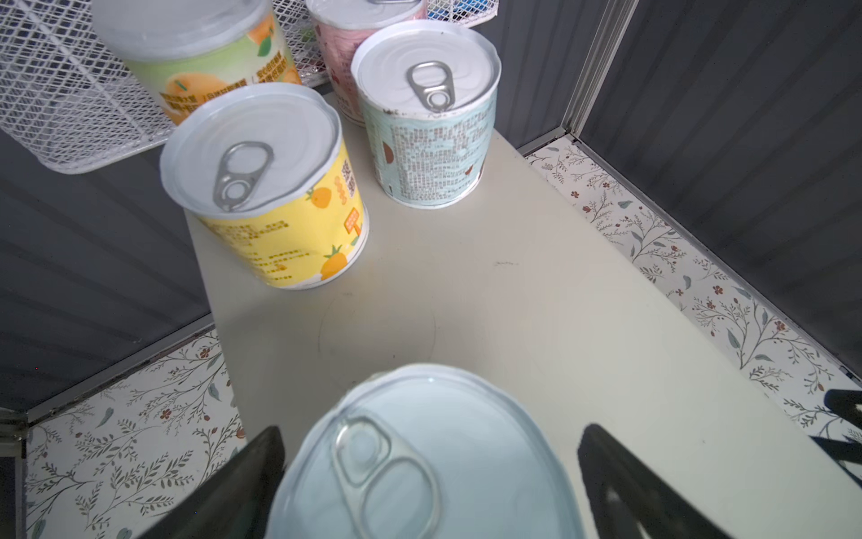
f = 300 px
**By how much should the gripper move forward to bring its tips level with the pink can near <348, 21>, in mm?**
152

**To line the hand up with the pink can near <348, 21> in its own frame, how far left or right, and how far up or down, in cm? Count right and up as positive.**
[-4.5, 12.9]

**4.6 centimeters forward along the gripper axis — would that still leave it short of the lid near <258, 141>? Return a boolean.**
true

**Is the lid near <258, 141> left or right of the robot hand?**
left

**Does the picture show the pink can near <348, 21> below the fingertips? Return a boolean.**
false

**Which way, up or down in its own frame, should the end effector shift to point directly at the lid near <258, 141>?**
up

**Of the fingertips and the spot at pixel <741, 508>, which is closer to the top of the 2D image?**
the fingertips

